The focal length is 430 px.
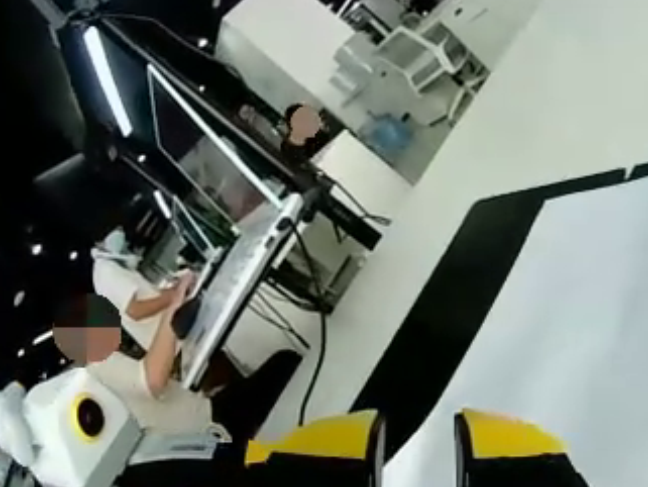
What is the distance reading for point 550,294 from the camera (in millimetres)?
237

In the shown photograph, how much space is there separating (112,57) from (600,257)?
12.051 feet

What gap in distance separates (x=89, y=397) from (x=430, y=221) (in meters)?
0.398

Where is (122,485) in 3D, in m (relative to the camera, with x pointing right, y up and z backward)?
(-0.131, -0.145, -0.209)

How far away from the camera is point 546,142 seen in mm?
365

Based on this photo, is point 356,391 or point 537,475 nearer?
point 537,475

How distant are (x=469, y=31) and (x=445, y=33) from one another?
40.5 cm

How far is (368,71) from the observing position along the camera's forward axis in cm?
356.1

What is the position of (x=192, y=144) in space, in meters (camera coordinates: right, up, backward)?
(-0.190, 0.136, -0.574)

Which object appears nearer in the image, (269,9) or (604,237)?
(604,237)

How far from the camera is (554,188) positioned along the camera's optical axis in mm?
307

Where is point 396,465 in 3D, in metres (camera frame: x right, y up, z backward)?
(0.043, -0.151, -0.259)

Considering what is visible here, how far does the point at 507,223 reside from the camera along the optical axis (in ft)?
1.108

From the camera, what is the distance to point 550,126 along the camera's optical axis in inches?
14.85

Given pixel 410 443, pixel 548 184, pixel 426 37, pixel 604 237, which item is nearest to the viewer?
pixel 604 237

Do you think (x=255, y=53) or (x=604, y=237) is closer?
(x=604, y=237)

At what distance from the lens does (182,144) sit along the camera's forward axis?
0.618m

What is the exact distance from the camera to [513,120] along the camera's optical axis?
46.4 centimetres

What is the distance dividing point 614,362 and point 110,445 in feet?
0.909

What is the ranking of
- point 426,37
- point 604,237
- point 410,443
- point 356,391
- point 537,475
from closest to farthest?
point 537,475, point 604,237, point 410,443, point 356,391, point 426,37

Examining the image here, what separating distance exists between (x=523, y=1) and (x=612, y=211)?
2.393 m

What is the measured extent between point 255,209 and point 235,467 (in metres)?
0.413

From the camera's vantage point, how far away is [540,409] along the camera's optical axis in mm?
188
